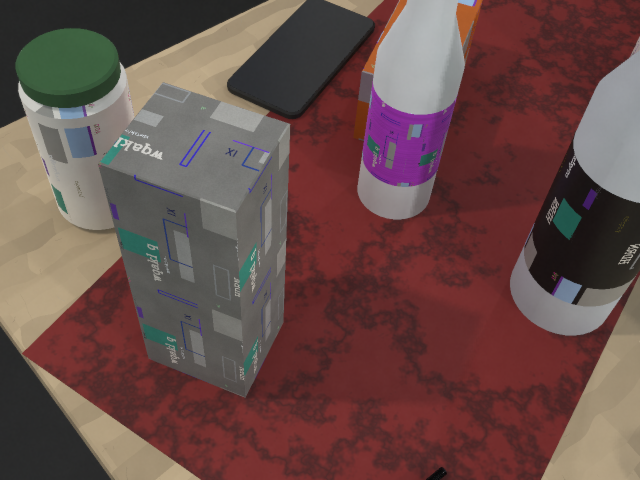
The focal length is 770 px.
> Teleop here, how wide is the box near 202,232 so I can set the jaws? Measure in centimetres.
10.0
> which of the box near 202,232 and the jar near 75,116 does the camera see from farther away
jar
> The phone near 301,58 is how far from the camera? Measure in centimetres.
70.9
